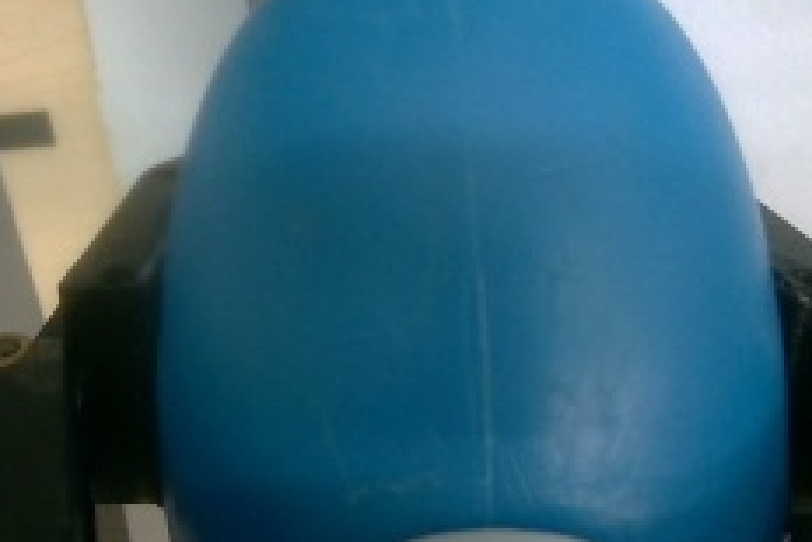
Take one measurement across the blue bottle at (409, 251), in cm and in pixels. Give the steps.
True size ≈ 6.1 cm
Edge pixels: (169, 251), (768, 251)
Apparent size = 768 − 169 = 599 px
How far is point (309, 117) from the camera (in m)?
0.073
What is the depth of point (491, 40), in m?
0.075
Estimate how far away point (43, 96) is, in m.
0.446
